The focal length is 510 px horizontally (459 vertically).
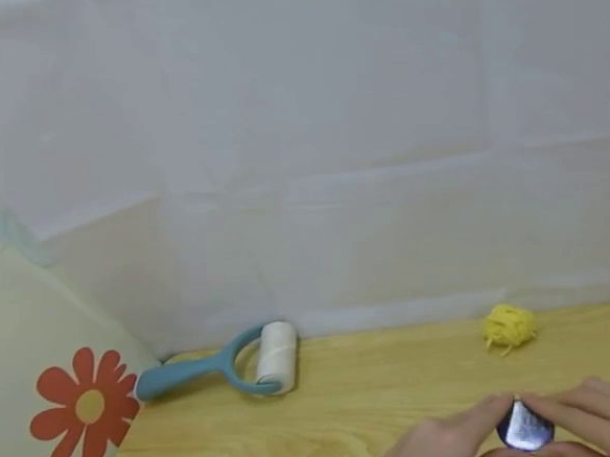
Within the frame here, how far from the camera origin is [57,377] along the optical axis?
2.015 ft

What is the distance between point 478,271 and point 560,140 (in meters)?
0.21

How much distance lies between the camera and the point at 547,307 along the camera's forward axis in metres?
0.63

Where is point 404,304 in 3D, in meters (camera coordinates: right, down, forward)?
(0.132, 0.113, 0.667)

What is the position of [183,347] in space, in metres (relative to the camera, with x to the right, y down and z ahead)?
(-0.165, 0.187, 0.776)

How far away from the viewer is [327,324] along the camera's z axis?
71.0 centimetres

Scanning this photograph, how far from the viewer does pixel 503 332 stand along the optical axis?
59.0 cm

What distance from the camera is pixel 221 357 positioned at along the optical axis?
69.7 cm

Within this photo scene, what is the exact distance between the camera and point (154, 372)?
719mm

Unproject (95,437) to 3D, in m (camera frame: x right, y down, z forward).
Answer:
(-0.233, 0.265, 0.648)

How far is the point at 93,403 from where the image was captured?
25.68 inches

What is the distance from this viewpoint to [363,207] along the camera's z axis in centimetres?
58.6

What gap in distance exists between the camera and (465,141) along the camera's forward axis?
0.52 metres
